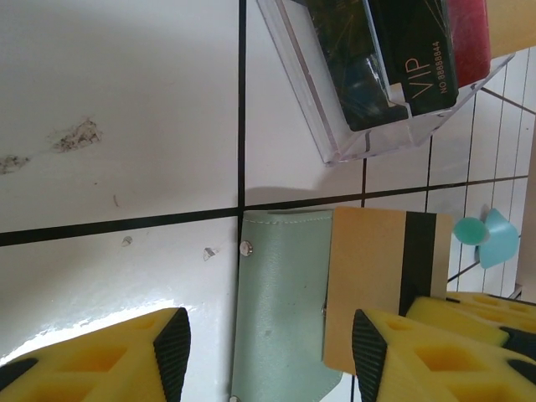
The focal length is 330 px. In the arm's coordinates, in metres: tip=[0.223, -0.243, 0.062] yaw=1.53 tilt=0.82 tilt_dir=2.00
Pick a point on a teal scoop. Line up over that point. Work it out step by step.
Teal scoop: at (485, 236)
Going straight down, the gripper lands at: (178, 276)
Error right in the image ≈ 0.278 m
Error up in the image ≈ -0.023 m (measured parallel to the ground, though from here the point appears above the landing spot)
Image right, in the arm's axes = (cos(yaw), sin(yaw)) = (cos(1.53), sin(1.53)) = (0.041, 0.999)
Image up, in the arm's axes = (-sin(yaw), cos(yaw)) = (-0.999, 0.041)
Move = error right × image right + error up × image up = 0.278 × (0.041, 0.999) + (-0.023) × (-0.999, 0.041) = (0.034, 0.277) m
Goal = tip + move = (0.223, -0.243) + (0.034, 0.277) = (0.257, 0.034) m
Length of the move = √(0.034² + 0.277²) = 0.279 m
Lined up to begin with (within 0.02 m)? 0.279 ≥ 0.02, so no
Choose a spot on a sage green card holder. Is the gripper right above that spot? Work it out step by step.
Sage green card holder: at (281, 310)
Going straight down, the gripper lands at: (178, 276)
Error right in the image ≈ 0.046 m
Error up in the image ≈ -0.025 m
Image right, in the arm's axes = (cos(yaw), sin(yaw)) = (cos(1.53), sin(1.53)) = (0.041, 0.999)
Image up, in the arm's axes = (-sin(yaw), cos(yaw)) = (-0.999, 0.041)
Move = error right × image right + error up × image up = 0.046 × (0.041, 0.999) + (-0.025) × (-0.999, 0.041) = (0.027, 0.045) m
Goal = tip + move = (0.223, -0.243) + (0.027, 0.045) = (0.250, -0.198) m
Length of the move = √(0.027² + 0.045²) = 0.052 m
Lined up (within 0.02 m)? 0.052 ≥ 0.02, so no
